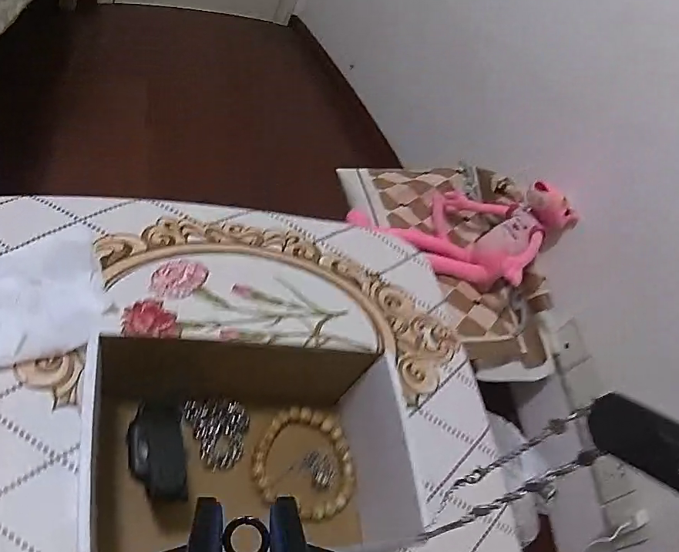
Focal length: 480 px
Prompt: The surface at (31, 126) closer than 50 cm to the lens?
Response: No

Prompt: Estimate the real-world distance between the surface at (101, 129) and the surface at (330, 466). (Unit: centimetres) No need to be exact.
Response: Approximately 115 cm

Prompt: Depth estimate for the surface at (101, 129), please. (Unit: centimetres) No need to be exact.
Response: Approximately 111 cm

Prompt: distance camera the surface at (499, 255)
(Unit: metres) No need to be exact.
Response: Approximately 0.86 m

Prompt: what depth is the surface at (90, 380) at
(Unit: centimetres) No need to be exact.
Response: Approximately 20 cm

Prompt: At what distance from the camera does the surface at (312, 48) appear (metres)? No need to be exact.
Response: Approximately 1.95 m

